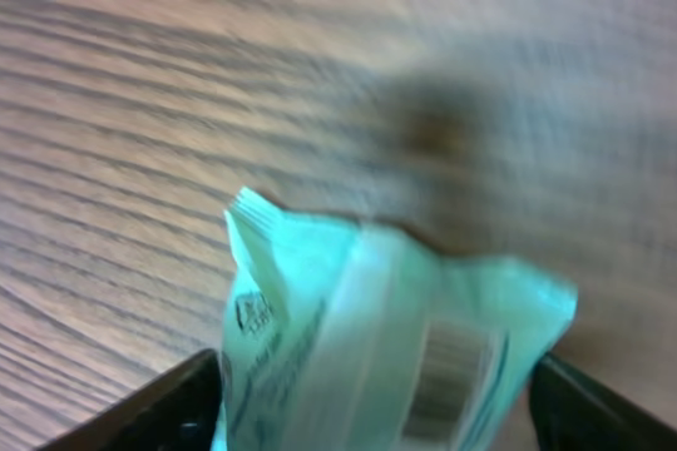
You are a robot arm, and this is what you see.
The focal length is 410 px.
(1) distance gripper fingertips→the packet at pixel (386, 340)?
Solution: 13 millimeters
